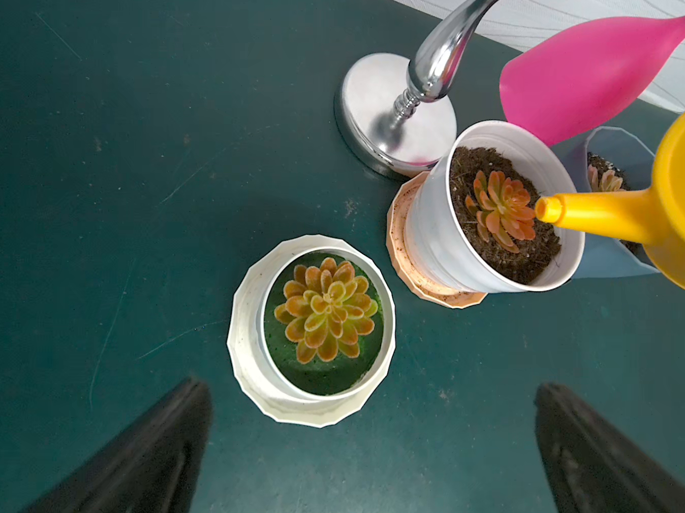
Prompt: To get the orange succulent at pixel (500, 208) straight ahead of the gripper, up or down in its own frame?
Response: It's down in the gripper's frame.

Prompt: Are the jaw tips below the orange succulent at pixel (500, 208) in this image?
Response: Yep.

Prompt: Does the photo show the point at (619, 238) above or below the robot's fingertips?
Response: The point at (619, 238) appears above the robot's fingertips in the photo.

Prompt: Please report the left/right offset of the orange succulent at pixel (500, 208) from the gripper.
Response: It's 9.8 cm to the right.

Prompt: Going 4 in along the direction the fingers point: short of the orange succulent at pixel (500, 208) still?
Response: yep

